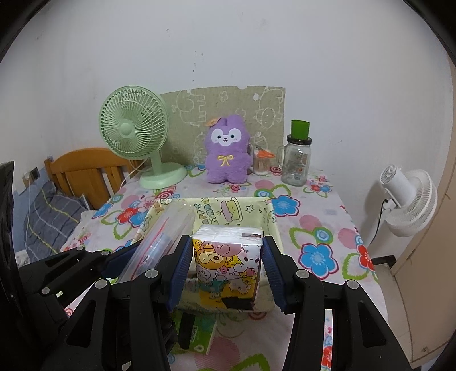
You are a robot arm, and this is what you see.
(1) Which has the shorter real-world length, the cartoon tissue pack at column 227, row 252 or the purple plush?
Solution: the cartoon tissue pack
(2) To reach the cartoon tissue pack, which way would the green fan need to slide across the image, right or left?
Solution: right
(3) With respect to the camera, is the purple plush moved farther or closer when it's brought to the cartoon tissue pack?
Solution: closer
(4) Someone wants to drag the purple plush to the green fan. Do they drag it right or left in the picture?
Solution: left
